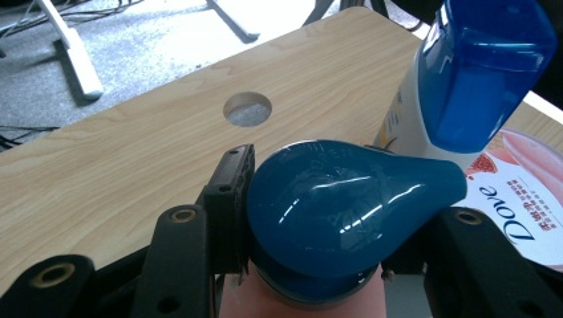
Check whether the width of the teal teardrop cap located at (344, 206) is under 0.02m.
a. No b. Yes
a.
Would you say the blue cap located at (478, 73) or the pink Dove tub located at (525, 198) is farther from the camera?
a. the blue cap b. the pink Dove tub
b.
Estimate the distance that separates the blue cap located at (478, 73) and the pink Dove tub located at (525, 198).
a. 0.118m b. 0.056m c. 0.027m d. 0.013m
a.
